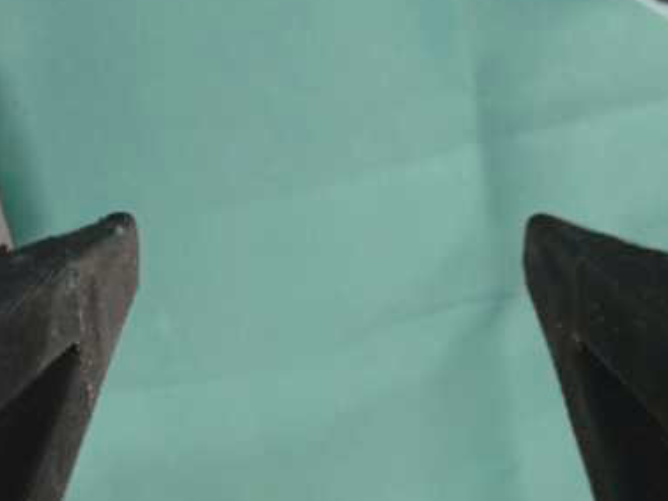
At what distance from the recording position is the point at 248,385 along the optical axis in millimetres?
463

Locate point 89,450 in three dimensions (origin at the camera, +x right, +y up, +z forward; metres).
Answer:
(-0.099, -0.081, 0.462)

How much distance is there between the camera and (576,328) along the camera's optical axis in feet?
0.463

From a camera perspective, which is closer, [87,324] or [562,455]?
[87,324]

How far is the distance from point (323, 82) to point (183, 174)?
0.204ft

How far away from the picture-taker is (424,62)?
1.372 ft

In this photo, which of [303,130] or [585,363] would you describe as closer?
[585,363]

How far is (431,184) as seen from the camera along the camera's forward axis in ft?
1.444

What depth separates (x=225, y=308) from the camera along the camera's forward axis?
0.445 meters

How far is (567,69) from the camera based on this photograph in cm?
43.2

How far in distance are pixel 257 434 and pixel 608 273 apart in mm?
359

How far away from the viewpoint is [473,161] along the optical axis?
44.0 cm

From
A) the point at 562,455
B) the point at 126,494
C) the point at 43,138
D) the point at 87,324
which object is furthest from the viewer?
the point at 562,455

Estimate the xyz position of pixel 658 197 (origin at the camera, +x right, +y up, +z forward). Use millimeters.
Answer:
(133, 22, 465)

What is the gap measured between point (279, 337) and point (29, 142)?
0.416 ft

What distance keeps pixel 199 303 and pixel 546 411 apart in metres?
0.164

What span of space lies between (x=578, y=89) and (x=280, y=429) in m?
0.184

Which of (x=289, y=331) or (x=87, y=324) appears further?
(x=289, y=331)

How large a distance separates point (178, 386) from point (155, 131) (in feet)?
0.359

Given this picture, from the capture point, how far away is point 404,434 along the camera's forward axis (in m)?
0.489

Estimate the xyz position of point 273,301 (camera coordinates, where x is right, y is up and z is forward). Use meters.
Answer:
(-0.024, -0.020, 0.448)

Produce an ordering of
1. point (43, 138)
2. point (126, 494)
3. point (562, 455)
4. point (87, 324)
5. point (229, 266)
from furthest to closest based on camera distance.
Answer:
1. point (562, 455)
2. point (126, 494)
3. point (229, 266)
4. point (43, 138)
5. point (87, 324)

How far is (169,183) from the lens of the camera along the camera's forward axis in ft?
1.369
